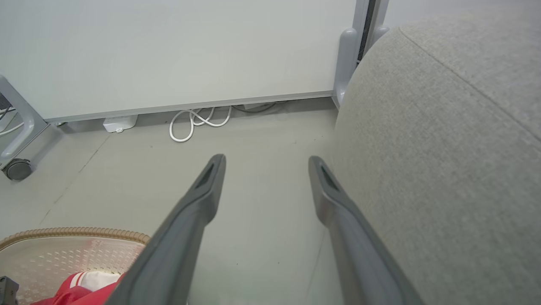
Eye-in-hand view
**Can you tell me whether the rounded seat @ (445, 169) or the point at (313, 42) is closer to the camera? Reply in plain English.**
The rounded seat @ (445, 169), by the look of it.

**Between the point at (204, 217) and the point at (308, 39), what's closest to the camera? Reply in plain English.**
I'd say the point at (204, 217).

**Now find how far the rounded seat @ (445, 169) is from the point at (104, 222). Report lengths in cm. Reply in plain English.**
I'd say 60.6 centimetres.

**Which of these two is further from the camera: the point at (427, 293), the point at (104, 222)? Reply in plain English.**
The more distant is the point at (104, 222).

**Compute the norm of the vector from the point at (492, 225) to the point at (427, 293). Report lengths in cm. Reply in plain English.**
6.3 centimetres or so.

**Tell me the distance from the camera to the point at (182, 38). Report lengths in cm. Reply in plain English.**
Depth: 48.9 centimetres.

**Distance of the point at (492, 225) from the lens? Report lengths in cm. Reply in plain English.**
Approximately 9.6 centimetres.

